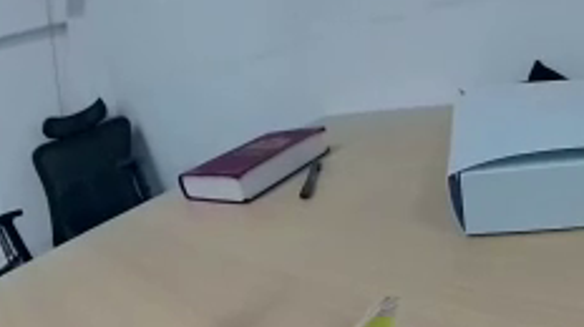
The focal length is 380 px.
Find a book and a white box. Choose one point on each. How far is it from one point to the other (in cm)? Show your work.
Book: pixel (237, 177), depth: about 52.7 cm
White box: pixel (562, 154), depth: about 26.7 cm
Gap across the image: about 30.5 cm
Depth gap = 52.7 - 26.7 = 26.0 cm
Straight-line distance = sqrt(gap across the image^2 + depth gap^2) = sqrt(30.5^2 + 26.0^2) = 40.1 cm
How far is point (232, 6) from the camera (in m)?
1.088
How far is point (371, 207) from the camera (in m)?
0.422
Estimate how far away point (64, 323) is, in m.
0.324
